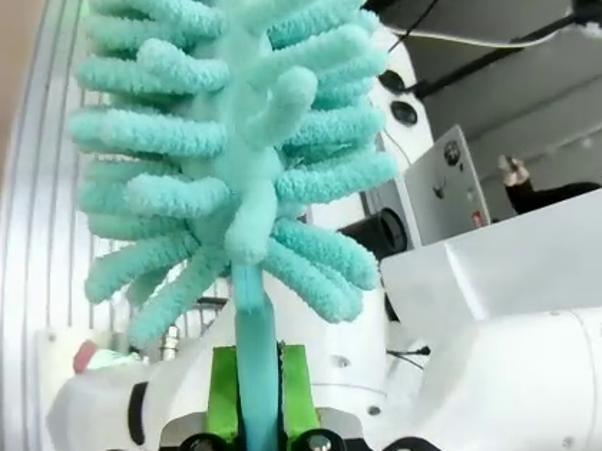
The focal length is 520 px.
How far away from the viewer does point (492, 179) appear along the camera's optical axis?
103.11 inches

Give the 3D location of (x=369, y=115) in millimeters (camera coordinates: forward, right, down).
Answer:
(122, 16, -26)

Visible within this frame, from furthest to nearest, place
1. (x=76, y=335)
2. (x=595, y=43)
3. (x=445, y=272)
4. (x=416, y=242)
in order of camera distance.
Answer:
(x=595, y=43) > (x=416, y=242) > (x=445, y=272) > (x=76, y=335)

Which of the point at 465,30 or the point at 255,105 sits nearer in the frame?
the point at 255,105

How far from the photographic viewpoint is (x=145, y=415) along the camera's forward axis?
41.3cm

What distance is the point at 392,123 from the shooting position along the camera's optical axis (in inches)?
48.65

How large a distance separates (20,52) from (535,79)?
260.8 centimetres

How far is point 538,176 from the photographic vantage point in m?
2.436

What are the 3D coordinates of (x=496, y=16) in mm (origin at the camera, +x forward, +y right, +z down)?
(2716, 1145, -1216)

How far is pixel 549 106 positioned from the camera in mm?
2439

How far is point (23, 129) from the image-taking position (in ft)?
2.052

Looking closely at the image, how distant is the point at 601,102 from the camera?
88.39 inches

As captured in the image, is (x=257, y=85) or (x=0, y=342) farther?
(x=0, y=342)

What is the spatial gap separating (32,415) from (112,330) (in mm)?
155

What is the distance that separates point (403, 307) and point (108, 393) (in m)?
0.462

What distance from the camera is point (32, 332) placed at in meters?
0.547

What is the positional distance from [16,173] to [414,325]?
61.2cm

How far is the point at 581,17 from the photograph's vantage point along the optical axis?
1.146 meters

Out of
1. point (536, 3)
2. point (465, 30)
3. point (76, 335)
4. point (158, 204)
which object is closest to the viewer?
point (158, 204)

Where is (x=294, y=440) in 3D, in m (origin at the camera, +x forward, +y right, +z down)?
(0.106, -0.001, 0.046)

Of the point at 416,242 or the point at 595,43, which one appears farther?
the point at 595,43

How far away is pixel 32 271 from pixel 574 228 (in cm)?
66.9

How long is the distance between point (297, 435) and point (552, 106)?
8.994 feet
